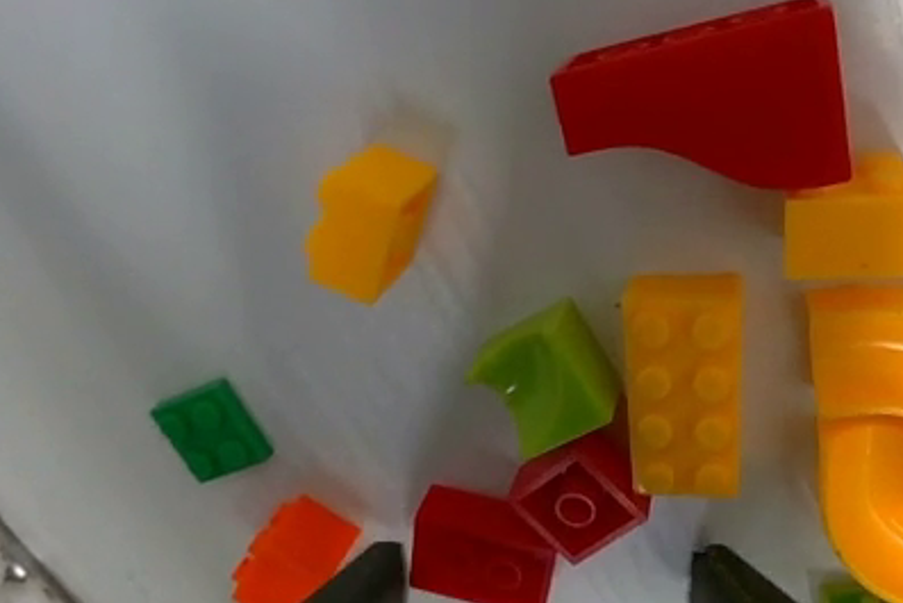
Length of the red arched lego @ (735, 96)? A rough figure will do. about 3 cm
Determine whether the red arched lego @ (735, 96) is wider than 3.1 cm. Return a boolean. false
